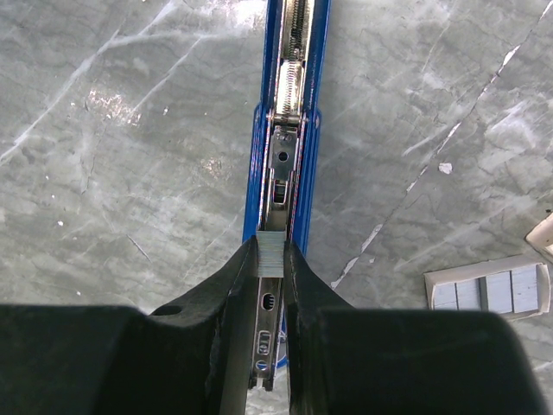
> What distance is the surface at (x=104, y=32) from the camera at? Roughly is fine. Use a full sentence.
From the look of it, the surface at (x=104, y=32) is 16 cm from the camera.
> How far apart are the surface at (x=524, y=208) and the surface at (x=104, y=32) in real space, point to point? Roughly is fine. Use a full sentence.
The segment joining the surface at (x=524, y=208) and the surface at (x=104, y=32) has a length of 23 cm.
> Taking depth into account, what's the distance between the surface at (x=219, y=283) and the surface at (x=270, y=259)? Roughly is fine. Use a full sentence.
The surface at (x=219, y=283) and the surface at (x=270, y=259) are 6 cm apart.
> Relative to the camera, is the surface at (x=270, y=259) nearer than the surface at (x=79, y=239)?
yes
